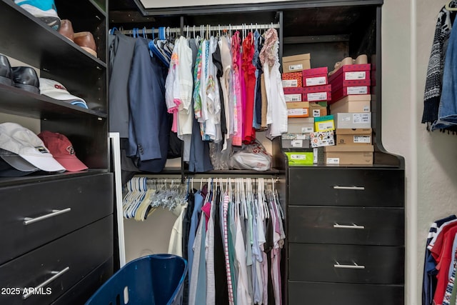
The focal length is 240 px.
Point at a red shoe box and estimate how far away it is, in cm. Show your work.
Position in the image: (349, 92)
Edges: (332, 96), (369, 87)
Span in pixels = √((369 - 332)² + (96 - 87)²) = 38 px
Physical span ≈ 24.5 cm
Depth = focal length × physical span / span in pixels = 240 × 24.5 / 38 = 154.7 cm
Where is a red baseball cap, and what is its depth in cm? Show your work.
Position in the image: (62, 151)
Edges: (43, 131), (81, 170)
Span in pixels = √((81 - 43)² + (170 - 131)²) = 54 px
Physical span ≈ 25.4 cm
Depth = focal length × physical span / span in pixels = 240 × 25.4 / 54 = 112.9 cm
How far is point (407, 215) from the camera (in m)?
1.332
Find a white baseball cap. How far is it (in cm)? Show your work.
Position in the image: (59, 92)
Edges: (40, 82), (87, 107)
Span in pixels = √((87 - 40)² + (107 - 82)²) = 53 px
Physical span ≈ 23.8 cm
Depth = focal length × physical span / span in pixels = 240 × 23.8 / 53 = 107.8 cm
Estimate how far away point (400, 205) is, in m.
1.333
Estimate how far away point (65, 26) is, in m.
1.084
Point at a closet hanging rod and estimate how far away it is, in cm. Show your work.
Position in the image: (204, 28)
Edges: (120, 31), (278, 24)
Span in pixels = √((278 - 120)² + (31 - 24)²) = 158 px
Physical span ≈ 105.9 cm
Depth = focal length × physical span / span in pixels = 240 × 105.9 / 158 = 160.9 cm
